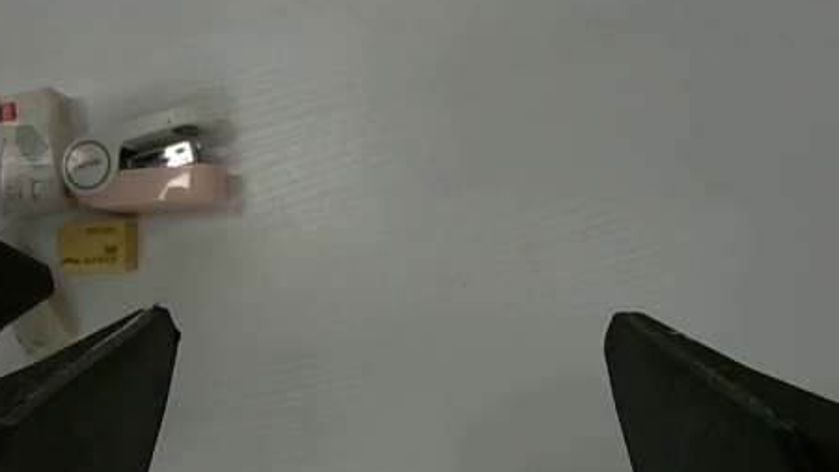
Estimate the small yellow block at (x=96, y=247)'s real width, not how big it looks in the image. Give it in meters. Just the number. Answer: 0.023
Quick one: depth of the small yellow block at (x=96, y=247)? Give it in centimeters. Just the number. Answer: 31.6
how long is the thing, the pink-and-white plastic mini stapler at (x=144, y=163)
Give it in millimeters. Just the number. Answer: 59
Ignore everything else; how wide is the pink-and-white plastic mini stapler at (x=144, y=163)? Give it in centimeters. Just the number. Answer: 3.9
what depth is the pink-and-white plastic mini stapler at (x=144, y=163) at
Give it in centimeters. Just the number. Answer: 30.7
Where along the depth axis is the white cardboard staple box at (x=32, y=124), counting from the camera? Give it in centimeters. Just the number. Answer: 32.4
